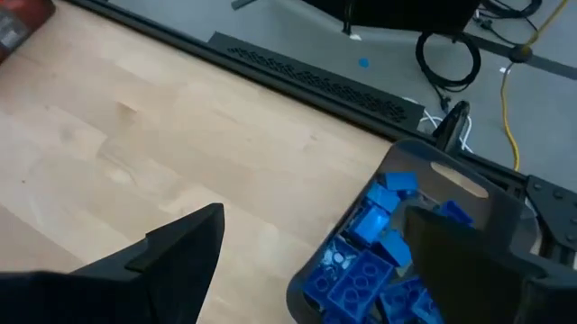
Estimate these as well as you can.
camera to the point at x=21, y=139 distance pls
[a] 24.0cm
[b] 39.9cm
[b]
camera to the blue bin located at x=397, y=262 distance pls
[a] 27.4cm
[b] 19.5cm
[a]
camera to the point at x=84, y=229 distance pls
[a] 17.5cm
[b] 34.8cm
[b]
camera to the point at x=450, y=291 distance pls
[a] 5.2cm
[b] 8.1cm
[b]
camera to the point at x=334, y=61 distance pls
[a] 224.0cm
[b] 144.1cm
[b]
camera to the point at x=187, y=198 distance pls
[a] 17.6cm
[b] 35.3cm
[b]
